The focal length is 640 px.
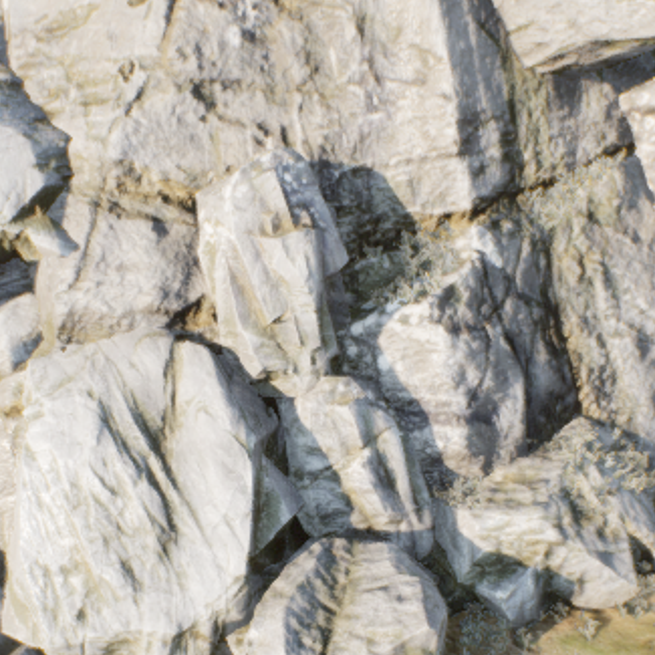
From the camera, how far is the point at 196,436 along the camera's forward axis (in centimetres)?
1141

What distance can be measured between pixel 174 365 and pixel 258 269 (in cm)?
246

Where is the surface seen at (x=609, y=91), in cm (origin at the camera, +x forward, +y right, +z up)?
(1556, 578, 468)

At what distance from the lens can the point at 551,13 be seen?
14.5 metres

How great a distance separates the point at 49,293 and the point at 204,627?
7093mm

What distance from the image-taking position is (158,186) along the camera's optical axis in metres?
13.2

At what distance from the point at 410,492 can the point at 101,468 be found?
579 centimetres

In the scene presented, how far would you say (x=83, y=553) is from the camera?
33.8ft

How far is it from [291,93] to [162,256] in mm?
4140

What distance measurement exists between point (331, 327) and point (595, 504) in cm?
606

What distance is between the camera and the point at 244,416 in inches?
460

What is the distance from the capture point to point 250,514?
10.6 metres

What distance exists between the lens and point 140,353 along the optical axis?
12.3 metres

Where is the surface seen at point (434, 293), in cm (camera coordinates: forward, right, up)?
(1310, 197, 52)

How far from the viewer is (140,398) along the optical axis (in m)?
11.9

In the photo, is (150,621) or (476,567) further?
(476,567)

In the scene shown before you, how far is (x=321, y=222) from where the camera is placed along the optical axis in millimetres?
12406

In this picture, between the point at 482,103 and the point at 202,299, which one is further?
the point at 482,103

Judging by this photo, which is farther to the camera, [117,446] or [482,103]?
[482,103]

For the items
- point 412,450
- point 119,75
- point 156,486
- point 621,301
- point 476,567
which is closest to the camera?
point 156,486

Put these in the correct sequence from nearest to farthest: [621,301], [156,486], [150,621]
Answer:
[150,621] < [156,486] < [621,301]

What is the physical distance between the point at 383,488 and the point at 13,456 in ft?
24.0

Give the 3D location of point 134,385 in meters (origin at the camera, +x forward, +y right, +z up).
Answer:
(11.96, -3.72, -1.16)
